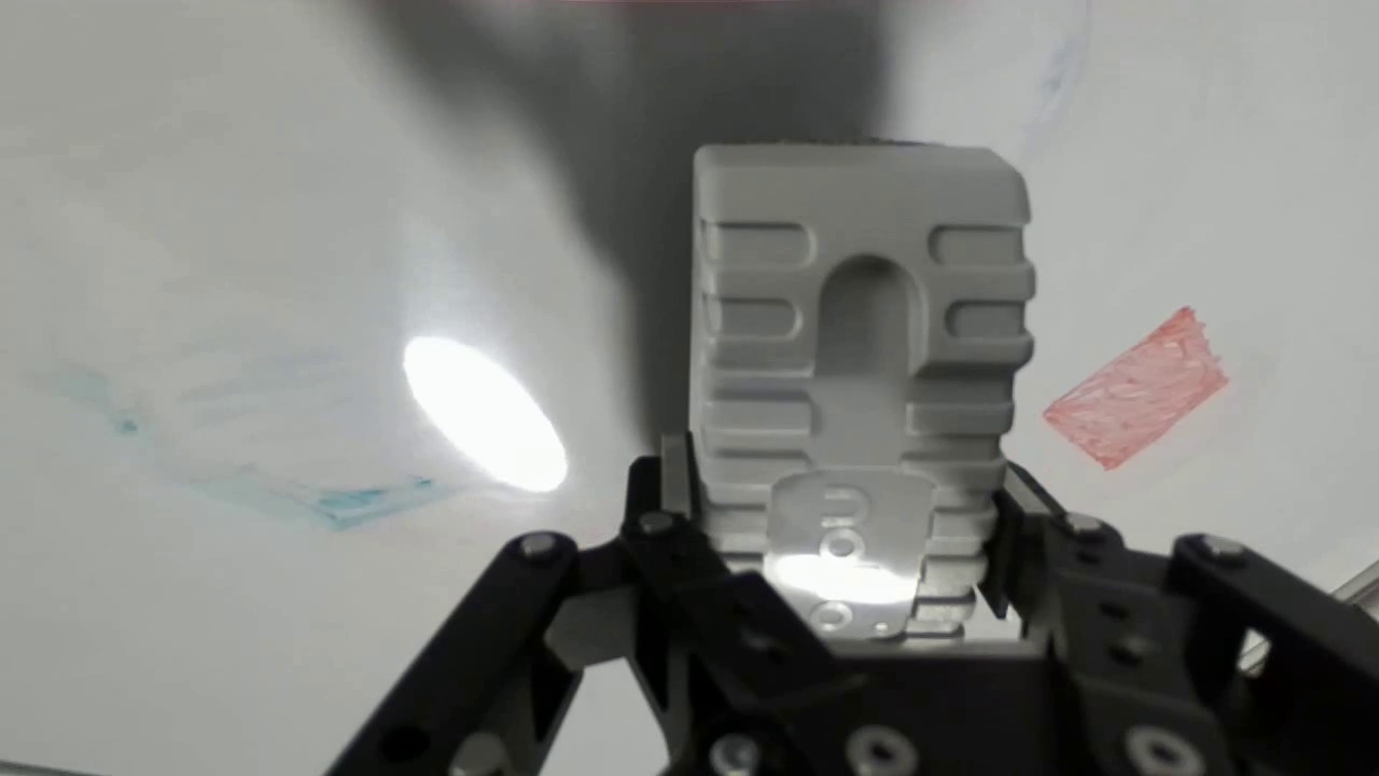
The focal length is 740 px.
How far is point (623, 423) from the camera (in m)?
0.221
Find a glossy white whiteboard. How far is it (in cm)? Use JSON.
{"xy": [298, 197], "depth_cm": 16.1}
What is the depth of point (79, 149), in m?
0.145
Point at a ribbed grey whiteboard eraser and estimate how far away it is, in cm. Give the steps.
Pixel: (864, 273)
Endpoints: (692, 387), (1012, 393)
Span in pixels = √((1012 - 692)² + (393 - 387)²) = 320 px
Real span ≈ 5.7 cm
Depth = focal length · real span / span in pixels = 740 · 5.7 / 320 = 13.2 cm
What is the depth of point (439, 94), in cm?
15.8
